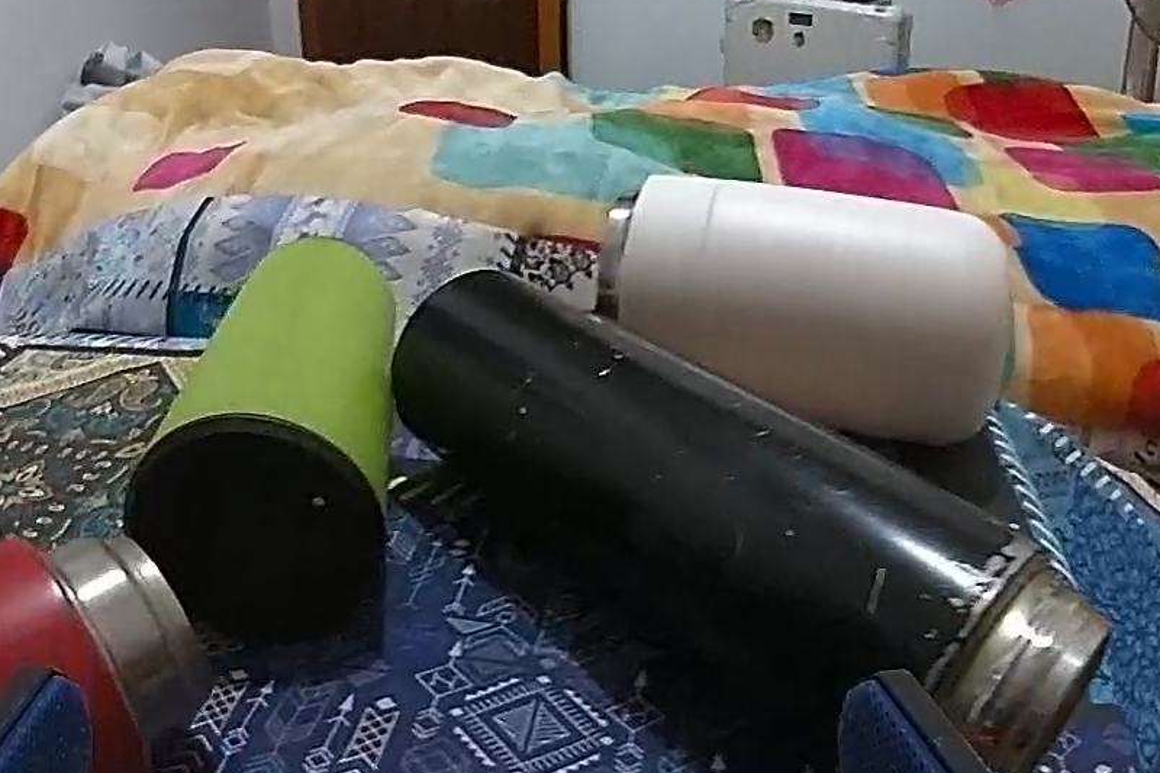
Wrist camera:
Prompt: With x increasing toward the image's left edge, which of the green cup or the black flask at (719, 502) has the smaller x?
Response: the black flask

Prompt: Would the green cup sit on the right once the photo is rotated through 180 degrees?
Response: yes

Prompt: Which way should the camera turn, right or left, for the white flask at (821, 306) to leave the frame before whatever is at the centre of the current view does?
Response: left

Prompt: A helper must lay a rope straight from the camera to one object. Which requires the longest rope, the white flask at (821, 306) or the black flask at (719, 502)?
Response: the white flask

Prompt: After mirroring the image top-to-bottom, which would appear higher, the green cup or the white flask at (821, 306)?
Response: the green cup

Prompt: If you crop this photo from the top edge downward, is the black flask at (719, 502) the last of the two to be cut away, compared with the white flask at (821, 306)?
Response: yes

